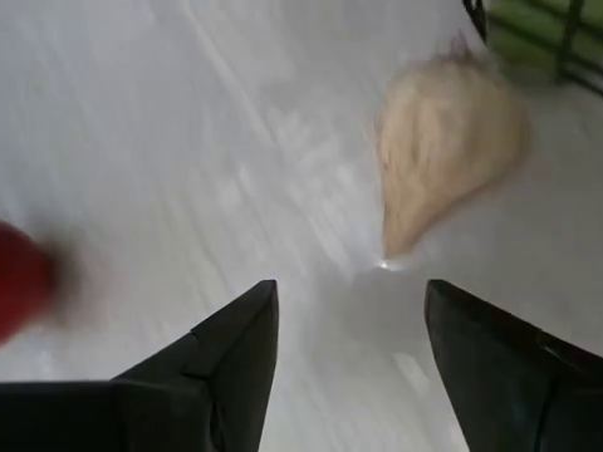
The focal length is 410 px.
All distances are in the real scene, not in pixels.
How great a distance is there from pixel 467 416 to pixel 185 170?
16.8 cm

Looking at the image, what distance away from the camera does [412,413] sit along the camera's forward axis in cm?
15.2

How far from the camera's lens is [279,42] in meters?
0.189

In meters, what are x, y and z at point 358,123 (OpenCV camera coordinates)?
(0.024, -0.043, 0.171)

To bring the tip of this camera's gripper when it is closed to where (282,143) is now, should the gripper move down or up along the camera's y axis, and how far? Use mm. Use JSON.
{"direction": "up", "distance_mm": 57}

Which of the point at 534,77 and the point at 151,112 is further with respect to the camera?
the point at 151,112

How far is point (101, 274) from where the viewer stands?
22.1 cm

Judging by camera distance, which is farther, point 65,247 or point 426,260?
point 65,247

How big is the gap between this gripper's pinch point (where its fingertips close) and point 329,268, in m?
0.062

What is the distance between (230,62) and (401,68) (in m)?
0.084

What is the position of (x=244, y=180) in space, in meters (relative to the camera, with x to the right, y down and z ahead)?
(-0.026, -0.021, 0.190)

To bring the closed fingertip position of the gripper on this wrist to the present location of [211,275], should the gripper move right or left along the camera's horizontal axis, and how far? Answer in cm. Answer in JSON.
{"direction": "left", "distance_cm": 5.6}

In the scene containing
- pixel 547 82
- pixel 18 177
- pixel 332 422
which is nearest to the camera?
pixel 547 82

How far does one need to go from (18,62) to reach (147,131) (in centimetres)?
12.3

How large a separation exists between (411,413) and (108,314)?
0.160 m

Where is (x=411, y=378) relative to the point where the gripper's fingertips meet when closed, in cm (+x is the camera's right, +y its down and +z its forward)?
(2.9, 3.8, 4.5)

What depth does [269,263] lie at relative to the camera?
0.182 metres

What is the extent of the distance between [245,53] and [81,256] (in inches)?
5.59

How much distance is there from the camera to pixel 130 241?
215 mm

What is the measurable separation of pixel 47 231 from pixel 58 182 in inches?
1.16

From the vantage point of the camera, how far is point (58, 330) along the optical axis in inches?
9.07

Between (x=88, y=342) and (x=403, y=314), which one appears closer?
(x=403, y=314)

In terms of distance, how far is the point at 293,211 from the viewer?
0.589 ft

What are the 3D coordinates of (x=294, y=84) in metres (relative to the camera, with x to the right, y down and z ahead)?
(-0.003, -0.064, 0.184)

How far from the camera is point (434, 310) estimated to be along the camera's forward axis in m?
0.097

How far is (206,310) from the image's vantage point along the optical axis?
0.633 ft

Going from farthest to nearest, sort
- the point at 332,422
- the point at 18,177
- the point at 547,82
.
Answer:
the point at 18,177 > the point at 332,422 > the point at 547,82
